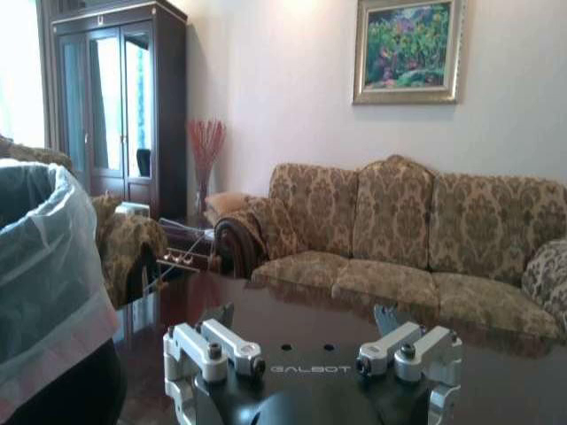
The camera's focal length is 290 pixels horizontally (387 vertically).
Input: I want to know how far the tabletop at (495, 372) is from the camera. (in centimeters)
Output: Roughly 85.2 cm from the viewpoint.
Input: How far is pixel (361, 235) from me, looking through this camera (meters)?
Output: About 2.213 m from the camera.
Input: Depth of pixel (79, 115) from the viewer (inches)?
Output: About 129.2 in from the camera.
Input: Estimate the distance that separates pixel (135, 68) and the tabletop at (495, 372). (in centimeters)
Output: About 334.8 cm.
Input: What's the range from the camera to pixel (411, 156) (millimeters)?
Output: Roughly 2377 mm.
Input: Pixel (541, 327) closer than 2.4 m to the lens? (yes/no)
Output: Yes
